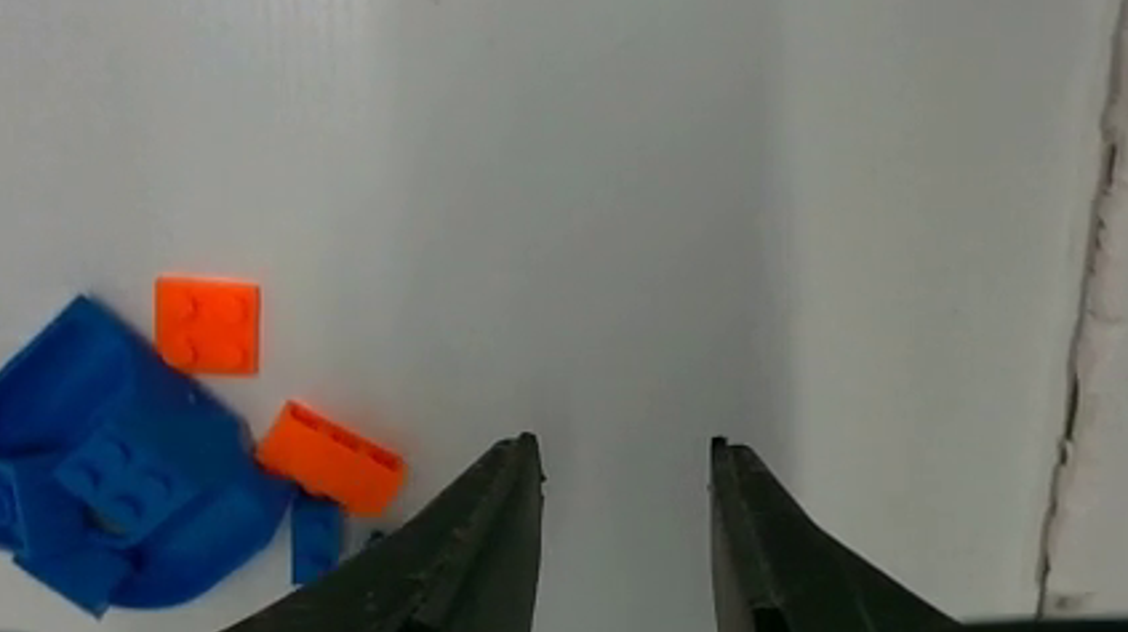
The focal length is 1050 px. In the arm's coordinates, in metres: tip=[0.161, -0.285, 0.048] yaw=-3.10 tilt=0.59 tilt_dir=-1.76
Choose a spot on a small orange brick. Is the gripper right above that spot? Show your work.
Small orange brick: pixel (206, 316)
Spot straight below the gripper: (592, 365)
Offset right in the image ≈ -0.064 m
Offset up in the image ≈ 0.014 m
Image right, in the arm's axes = (cos(yaw), sin(yaw)) = (cos(-3.10), sin(-3.10)) = (-0.999, -0.042)
Image up, in the arm's axes = (-sin(yaw), cos(yaw)) = (0.042, -0.999)
Move = offset right · image right + offset up · image up = -0.064 · (-0.999, -0.042) + 0.014 · (0.042, -0.999) = (0.065, -0.011) m
New position = tip + move = (0.161, -0.285) + (0.065, -0.011) = (0.226, -0.296) m
Length of the move = √(0.065² + (-0.011)²) = 0.066 m
Lined up (within 0.02 m)? 0.066 ≥ 0.02, so no
